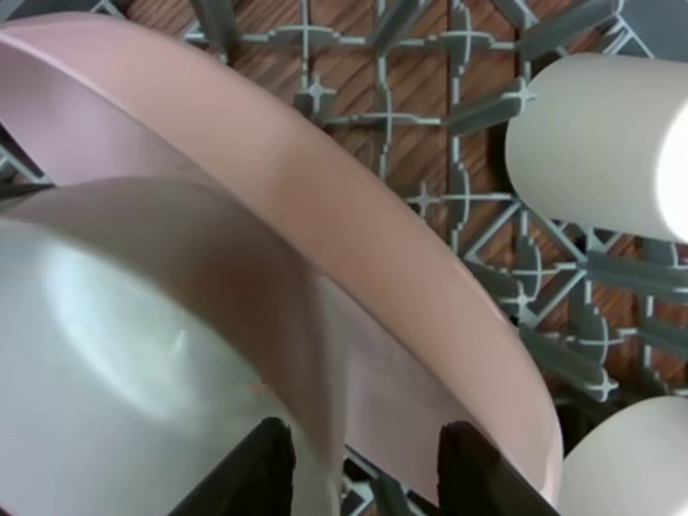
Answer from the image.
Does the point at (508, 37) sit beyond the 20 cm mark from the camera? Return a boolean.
true

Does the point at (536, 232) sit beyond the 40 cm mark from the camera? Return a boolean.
false

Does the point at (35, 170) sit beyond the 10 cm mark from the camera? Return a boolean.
true

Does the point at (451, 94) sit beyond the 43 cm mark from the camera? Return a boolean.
false

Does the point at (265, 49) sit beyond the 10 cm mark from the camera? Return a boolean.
true

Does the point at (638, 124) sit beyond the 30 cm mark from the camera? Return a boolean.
false

